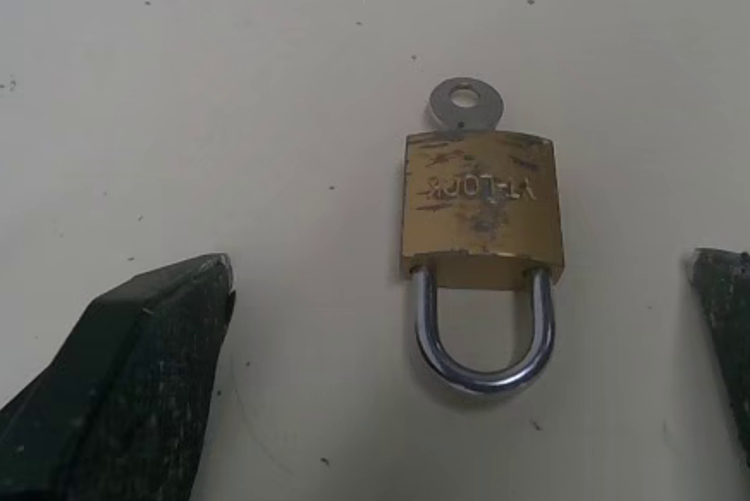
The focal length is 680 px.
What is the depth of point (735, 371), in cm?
8.9
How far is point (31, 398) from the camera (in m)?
0.07
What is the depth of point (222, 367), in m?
0.10
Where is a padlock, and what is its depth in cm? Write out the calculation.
Position in the image: (480, 200)
Endpoints: (401, 235), (561, 235)
Size in pixels = 561 − 401 = 160 px
Actual size ≈ 2.3 cm
Distance = focal length × actual size ÷ size in pixels = 680 × 2.3 ÷ 160 = 9.8 cm
